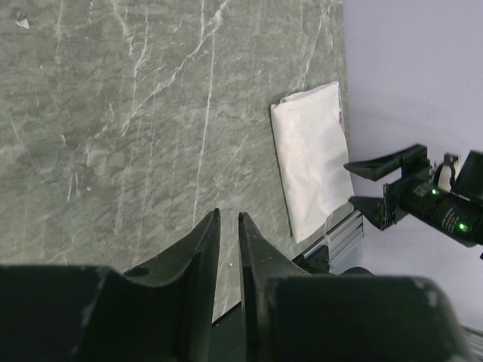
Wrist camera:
Input: Figure out whether the white cloth at pixel (x=311, y=145) lies left or right of the hand. Tell me briefly.
Output: Right, as far as I can tell.
Input: In gripper-forward terms, how far away is the white cloth at pixel (x=311, y=145) from the tips? Answer in a sentence.
Output: That'd be 32.2 centimetres.
